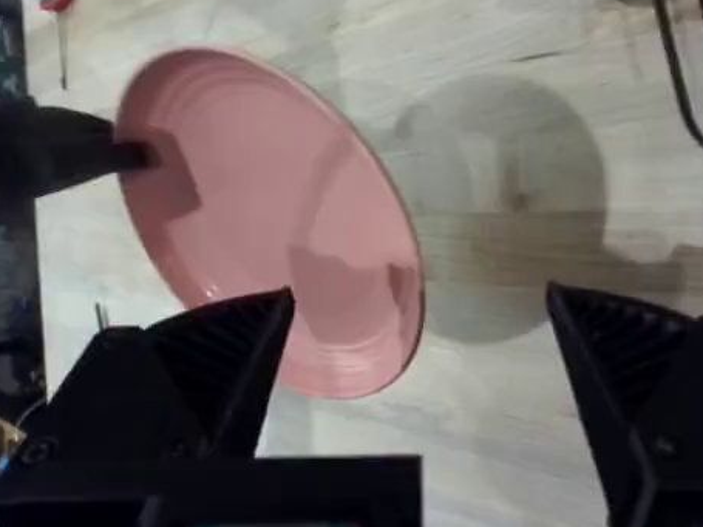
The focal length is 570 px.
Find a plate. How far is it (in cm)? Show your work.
Location: (266, 207)
Endpoints: (126, 95), (418, 341)
Apparent span = √((418 - 126)² + (341 - 95)²) = 382 px
True span ≈ 16.9 cm
Depth = focal length · true span / apparent span = 570 · 16.9 / 382 = 25.2 cm
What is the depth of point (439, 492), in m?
0.395
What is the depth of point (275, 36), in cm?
47.3
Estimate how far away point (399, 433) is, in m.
0.414
